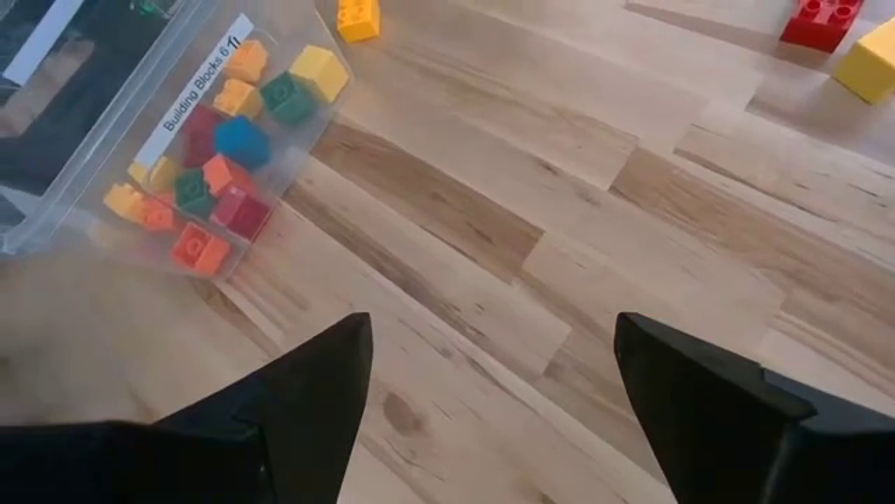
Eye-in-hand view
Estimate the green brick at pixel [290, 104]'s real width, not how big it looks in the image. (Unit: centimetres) Approximately 3.7 cm.
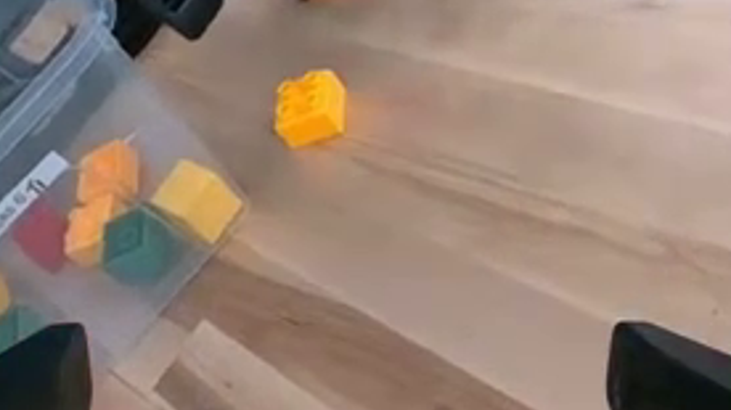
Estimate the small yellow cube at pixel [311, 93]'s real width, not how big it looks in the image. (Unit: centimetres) Approximately 3.7 cm.
